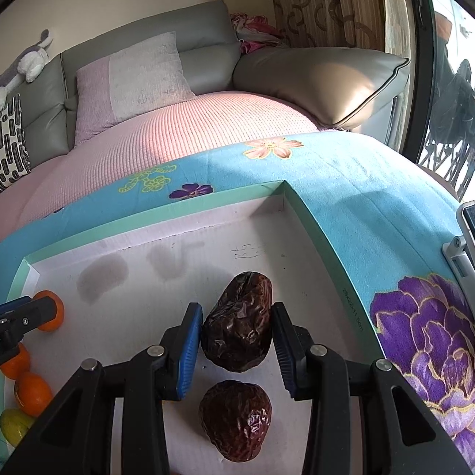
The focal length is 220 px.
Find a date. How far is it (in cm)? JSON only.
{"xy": [238, 323], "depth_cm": 10.1}
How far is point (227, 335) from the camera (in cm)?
9.8
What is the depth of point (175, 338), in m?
0.086
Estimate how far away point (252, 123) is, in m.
0.364
